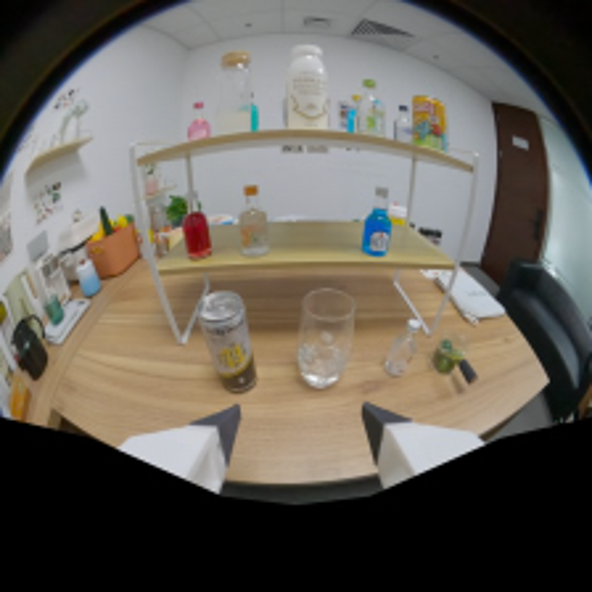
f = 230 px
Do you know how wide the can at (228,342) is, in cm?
about 5.0 cm
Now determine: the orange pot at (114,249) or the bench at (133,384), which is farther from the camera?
the orange pot
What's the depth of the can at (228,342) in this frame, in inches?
about 9.8 in
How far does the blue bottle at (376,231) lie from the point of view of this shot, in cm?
about 29.6 cm
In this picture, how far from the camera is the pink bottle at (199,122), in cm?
about 27.6 cm
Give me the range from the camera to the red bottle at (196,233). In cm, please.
about 29.2 cm
